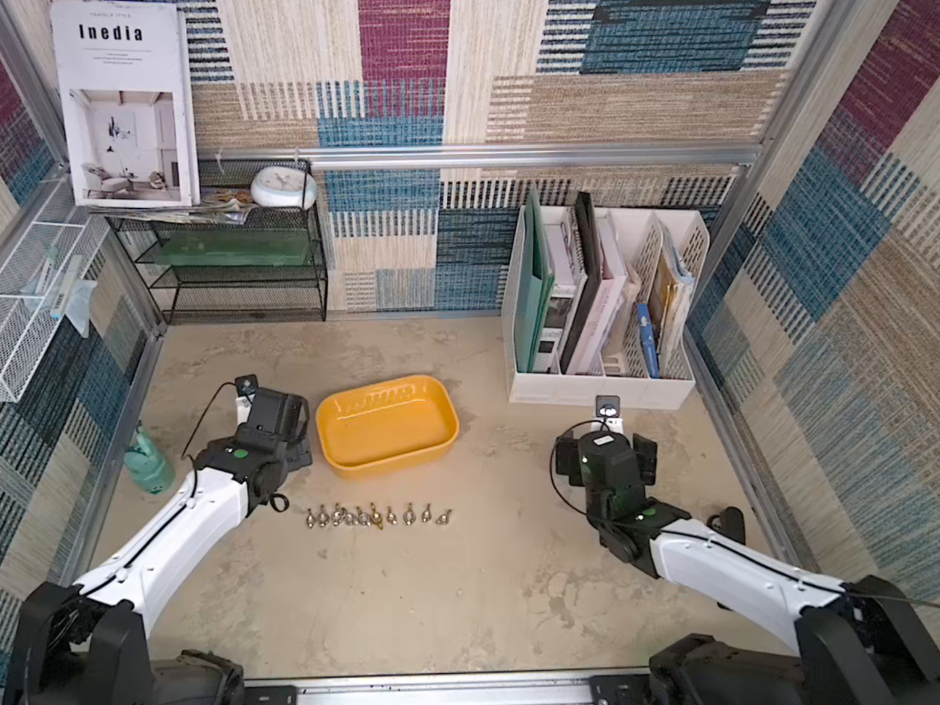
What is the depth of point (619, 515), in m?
0.681
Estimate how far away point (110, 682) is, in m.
0.405
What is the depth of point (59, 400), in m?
0.931
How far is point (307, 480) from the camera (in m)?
0.982
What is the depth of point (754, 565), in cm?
52.4
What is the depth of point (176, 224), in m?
0.820
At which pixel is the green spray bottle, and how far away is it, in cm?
(153, 473), 92.9 cm
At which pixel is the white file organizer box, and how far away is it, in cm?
(598, 302), 88.1 cm
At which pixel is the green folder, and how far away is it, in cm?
(536, 285), 84.9 cm
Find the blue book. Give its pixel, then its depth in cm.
(648, 334), 96.8 cm
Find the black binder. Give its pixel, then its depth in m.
(583, 202), 0.970 m
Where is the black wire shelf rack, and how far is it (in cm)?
(193, 259), 93.9 cm
